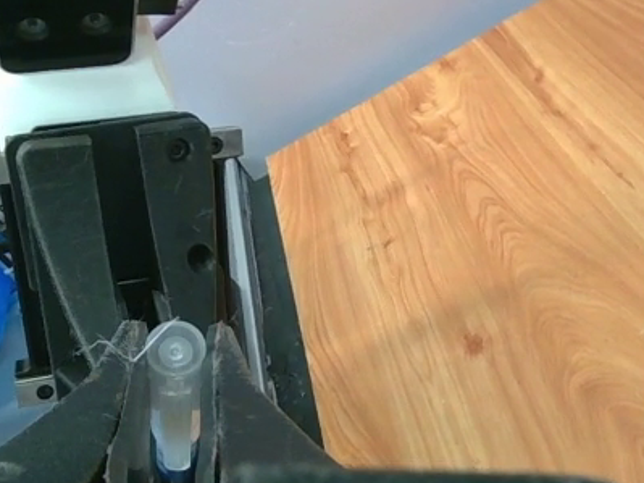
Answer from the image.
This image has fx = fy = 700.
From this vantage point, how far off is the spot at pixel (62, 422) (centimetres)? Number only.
8.7
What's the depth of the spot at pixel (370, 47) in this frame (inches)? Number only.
29.1
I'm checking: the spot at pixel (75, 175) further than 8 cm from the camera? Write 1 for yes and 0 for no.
1
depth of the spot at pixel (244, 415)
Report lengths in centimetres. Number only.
9.2
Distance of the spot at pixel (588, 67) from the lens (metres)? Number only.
0.603
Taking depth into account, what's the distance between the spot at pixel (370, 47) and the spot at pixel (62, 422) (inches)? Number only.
27.4
